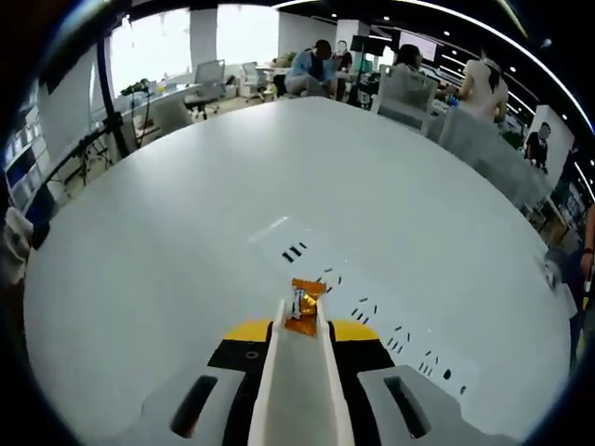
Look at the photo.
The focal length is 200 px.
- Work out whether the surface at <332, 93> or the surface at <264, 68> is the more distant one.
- The surface at <264, 68>
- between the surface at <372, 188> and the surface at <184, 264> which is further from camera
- The surface at <372, 188>
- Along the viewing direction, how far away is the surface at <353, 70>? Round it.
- Approx. 2.5 meters
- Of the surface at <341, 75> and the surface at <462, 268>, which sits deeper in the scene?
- The surface at <341, 75>
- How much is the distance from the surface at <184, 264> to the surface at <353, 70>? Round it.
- Approx. 3.8 meters
